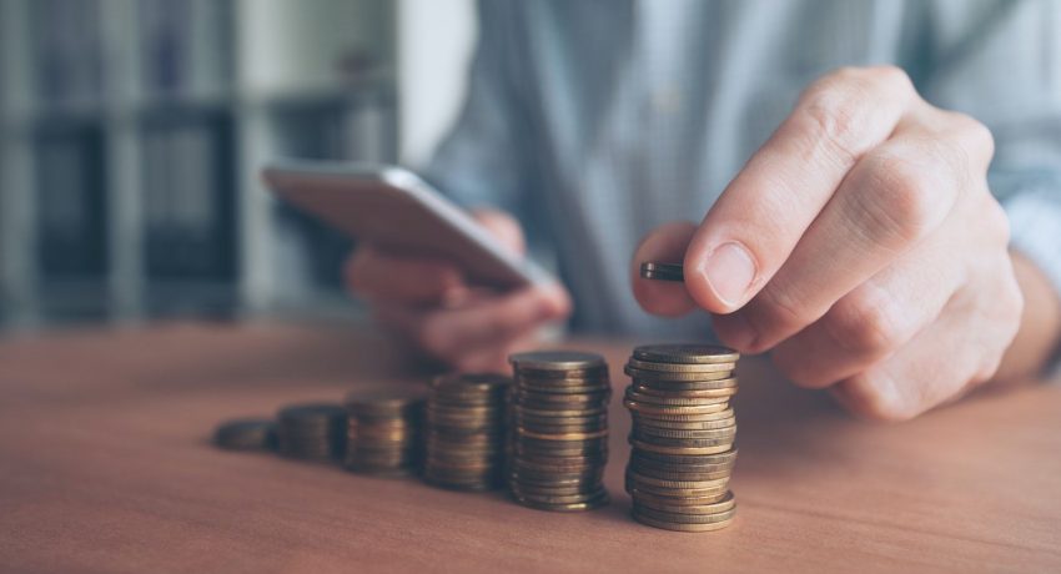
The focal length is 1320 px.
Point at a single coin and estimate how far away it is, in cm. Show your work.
Pixel: (680, 367)
Edges: (627, 364), (734, 368)
Size in the image = sqrt((734 - 627)**2 + (368 - 364)**2) = 107 px
Physical size ~ 2.5 cm
Distance from the camera = focal length * physical size / size in the image = 1320 * 2.5 / 107 = 30.8 cm
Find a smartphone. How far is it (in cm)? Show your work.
Pixel: (400, 217)
Edges: (270, 165), (547, 277)
Size in the image = sqrt((547 - 270)**2 + (277 - 165)**2) = 299 px
Physical size ~ 10.5 cm
Distance from the camera = focal length * physical size / size in the image = 1320 * 10.5 / 299 = 46.4 cm
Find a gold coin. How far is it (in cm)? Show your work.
Pixel: (675, 409)
Edges: (623, 404), (730, 411)
Size in the image = sqrt((730 - 623)**2 + (411 - 404)**2) = 107 px
Physical size ~ 2.5 cm
Distance from the camera = focal length * physical size / size in the image = 1320 * 2.5 / 107 = 30.8 cm
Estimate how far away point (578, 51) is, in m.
0.667
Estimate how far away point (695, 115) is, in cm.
63.2
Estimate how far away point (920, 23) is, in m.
0.593
